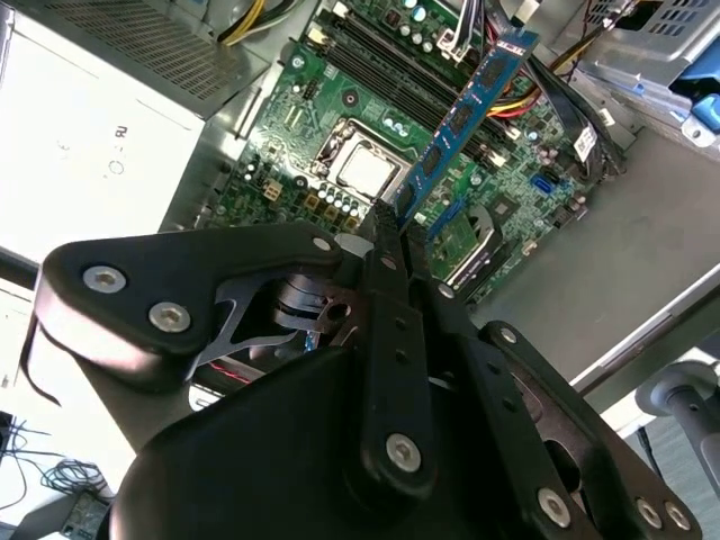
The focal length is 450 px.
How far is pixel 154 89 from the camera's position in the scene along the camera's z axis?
7.12 inches

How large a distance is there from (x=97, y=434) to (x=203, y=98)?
0.171m

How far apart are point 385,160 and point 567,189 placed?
0.471 feet

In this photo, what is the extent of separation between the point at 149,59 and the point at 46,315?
17.4 cm

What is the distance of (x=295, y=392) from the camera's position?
0.239 ft

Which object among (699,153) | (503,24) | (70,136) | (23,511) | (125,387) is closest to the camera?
(125,387)

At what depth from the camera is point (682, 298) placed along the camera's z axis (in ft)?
0.722

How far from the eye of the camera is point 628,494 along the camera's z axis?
0.080m

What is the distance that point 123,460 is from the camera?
64mm

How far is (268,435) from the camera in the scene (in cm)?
6.4

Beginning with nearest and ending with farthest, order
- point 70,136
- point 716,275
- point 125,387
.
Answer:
1. point 125,387
2. point 70,136
3. point 716,275

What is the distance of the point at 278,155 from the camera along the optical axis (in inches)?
13.31

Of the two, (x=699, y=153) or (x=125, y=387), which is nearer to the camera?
(x=125, y=387)

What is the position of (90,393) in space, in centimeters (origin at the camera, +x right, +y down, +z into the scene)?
(-4.1, 1.9, 6.7)

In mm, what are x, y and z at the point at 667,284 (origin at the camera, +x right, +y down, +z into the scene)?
(176, 9, 252)

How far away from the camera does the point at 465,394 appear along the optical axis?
0.288 feet

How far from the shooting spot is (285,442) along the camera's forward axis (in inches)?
2.52

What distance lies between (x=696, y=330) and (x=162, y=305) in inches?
9.74

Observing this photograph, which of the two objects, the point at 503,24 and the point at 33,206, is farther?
the point at 503,24

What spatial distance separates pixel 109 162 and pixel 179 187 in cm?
3.0

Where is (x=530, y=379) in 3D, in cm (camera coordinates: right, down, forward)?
(4.1, 2.7, 10.6)

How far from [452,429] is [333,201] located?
285 millimetres

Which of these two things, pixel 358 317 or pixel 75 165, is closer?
pixel 358 317
